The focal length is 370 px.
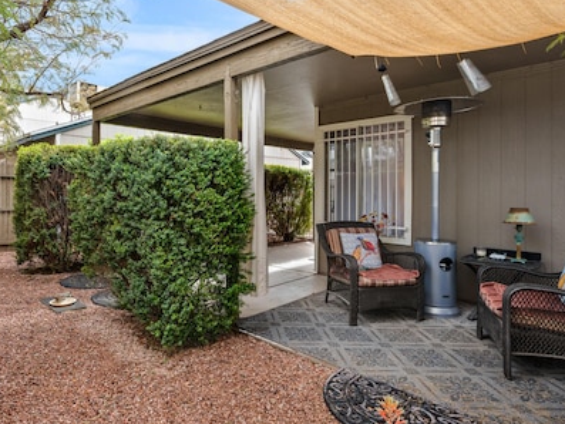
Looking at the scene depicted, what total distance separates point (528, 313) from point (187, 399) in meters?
2.48

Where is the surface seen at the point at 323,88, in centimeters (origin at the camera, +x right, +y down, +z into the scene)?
(53, -172, 531)

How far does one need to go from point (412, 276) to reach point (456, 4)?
8.80 feet

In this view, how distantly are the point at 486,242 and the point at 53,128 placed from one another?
1026 cm

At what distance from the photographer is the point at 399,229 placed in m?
5.56

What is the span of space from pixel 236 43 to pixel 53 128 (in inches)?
322

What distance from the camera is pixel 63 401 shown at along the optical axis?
2.22m

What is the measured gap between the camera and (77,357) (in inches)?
111

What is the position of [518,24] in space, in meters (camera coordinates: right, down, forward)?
(1.32, -1.07, 2.32)

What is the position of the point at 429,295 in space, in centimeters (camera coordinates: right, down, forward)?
(154, 89, 434)

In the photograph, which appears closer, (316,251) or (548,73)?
(548,73)

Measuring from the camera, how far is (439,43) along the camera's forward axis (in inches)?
105

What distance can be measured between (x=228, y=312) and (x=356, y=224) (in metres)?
2.21

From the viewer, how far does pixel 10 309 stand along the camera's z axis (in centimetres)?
376

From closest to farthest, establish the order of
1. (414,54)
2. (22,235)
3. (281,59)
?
1. (414,54)
2. (281,59)
3. (22,235)

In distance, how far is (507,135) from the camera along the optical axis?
15.5ft

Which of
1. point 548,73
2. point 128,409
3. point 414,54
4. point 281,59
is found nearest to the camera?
point 128,409

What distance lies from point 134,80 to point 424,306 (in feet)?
16.1

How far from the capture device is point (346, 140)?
607 cm

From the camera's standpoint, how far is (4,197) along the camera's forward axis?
722 centimetres

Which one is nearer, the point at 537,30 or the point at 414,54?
the point at 537,30

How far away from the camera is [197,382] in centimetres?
257
